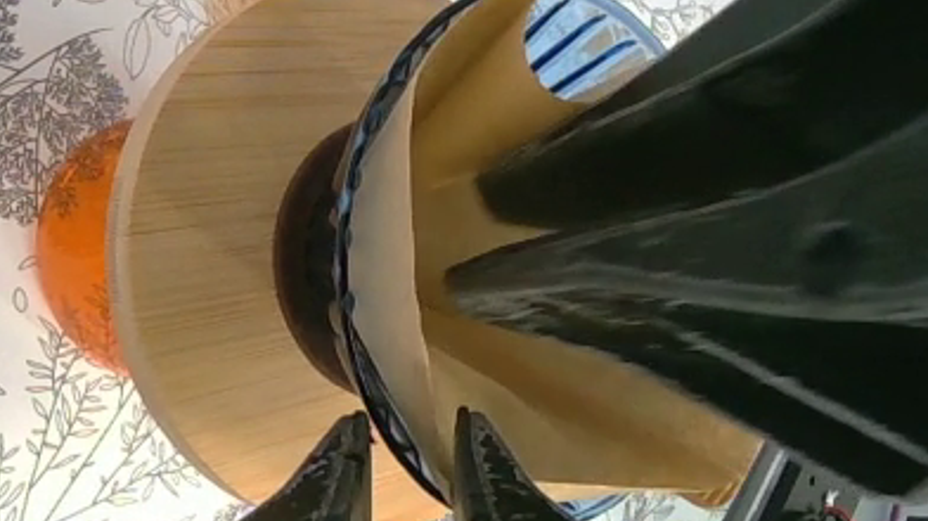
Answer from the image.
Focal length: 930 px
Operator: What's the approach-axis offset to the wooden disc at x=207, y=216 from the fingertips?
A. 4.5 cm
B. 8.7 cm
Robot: A
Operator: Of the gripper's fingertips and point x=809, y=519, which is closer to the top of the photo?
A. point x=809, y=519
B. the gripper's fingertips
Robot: B
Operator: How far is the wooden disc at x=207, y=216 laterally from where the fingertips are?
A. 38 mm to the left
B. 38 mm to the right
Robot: A
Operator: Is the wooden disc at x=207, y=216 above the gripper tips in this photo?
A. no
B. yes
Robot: B
